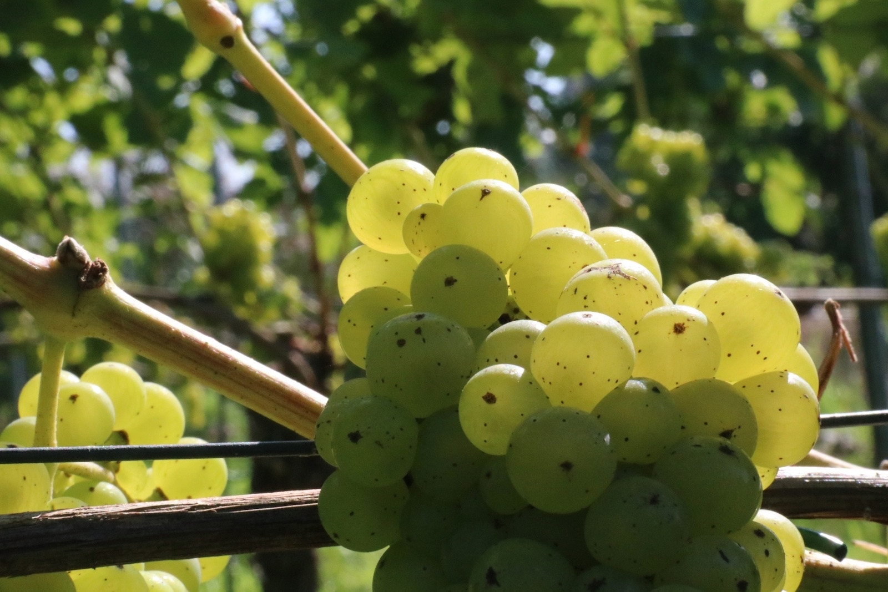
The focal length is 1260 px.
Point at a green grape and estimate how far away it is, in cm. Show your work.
Position in the image: (420, 361)
Edges: (367, 360), (474, 363)
Size in the image = sqrt((474 - 367)**2 + (363 - 360)**2) = 107 px
Physical size ~ 1.5 cm
Depth = focal length * physical size / size in the image = 1260 * 1.5 / 107 = 17.7 cm
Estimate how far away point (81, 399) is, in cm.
20.8
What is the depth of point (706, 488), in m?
0.16
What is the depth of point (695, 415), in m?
0.17
